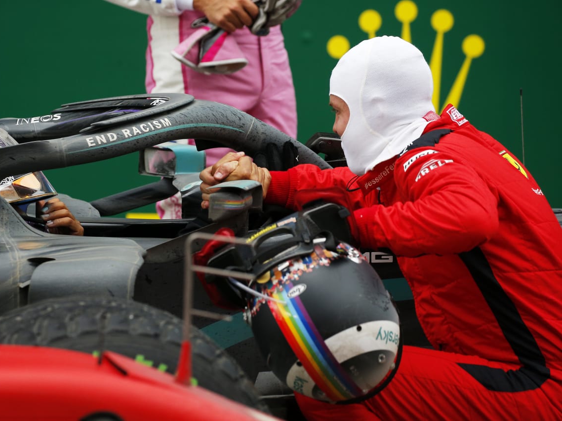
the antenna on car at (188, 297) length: 0.20 m
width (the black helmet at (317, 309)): 0.23 m
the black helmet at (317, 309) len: 0.33 m
